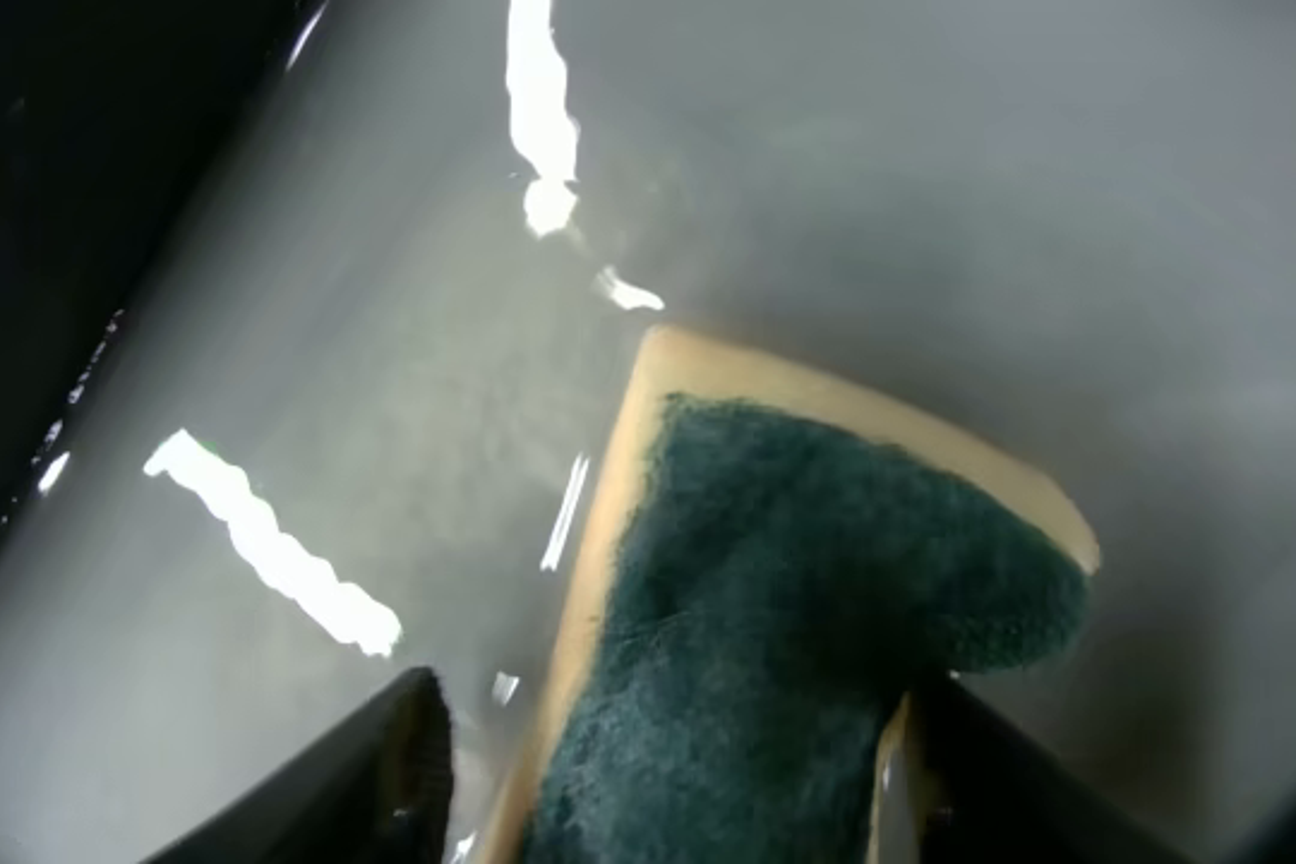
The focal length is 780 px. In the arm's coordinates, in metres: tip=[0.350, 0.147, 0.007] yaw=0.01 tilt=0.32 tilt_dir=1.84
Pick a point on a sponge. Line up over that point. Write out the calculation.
Sponge: pixel (798, 603)
Where the gripper would land: (669, 710)
Gap right in the picture ≈ 0.014 m
Gap up in the picture ≈ 0.018 m
Picture right, in the arm's axes = (cos(yaw), sin(yaw)) = (cos(0.01), sin(0.01)) = (1.000, 0.010)
Picture up, in the arm's axes = (-sin(yaw), cos(yaw)) = (-0.010, 1.000)
Move = gap right × picture right + gap up × picture up = 0.014 × (1.000, 0.010) + 0.018 × (-0.010, 1.000) = (0.014, 0.018) m
New position = tip + move = (0.350, 0.147) + (0.014, 0.018) = (0.364, 0.165) m
Distance to move = √(0.014² + 0.018²) = 0.023 m
Lined up before moving (within 0.02 m)? 0.023 ≥ 0.02, so no
